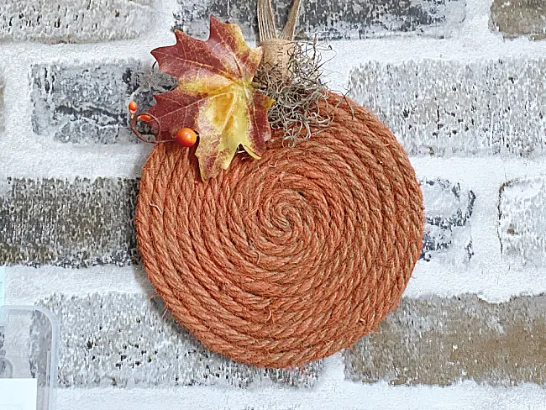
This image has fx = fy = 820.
Question: How far is the white painted brick located at [144, 348] from me, looking through this camera? [cm]
Answer: About 60.0cm.

Question: For the log: distance between the white painted brick located at [144, 348] and the point at [382, 166]? [cm]
Answer: Looks like 21.7cm.

Question: I'd like to know the distance between the point at [41, 23] and the jute rope pumpkin located at [284, 239]. [cm]
Answer: About 24.4cm, straight-line.

Question: please estimate depth for the point at [154, 215]
[cm]
Answer: The point at [154, 215] sits about 57.8cm away.

Question: How far away from the viewer does the jute rope pumpkin sit? [cm]
Answer: 57.9cm, roughly.

Question: From this vantage point, how far off is the point at [41, 23]? [cm]
Answer: Roughly 61.3cm from the viewpoint.

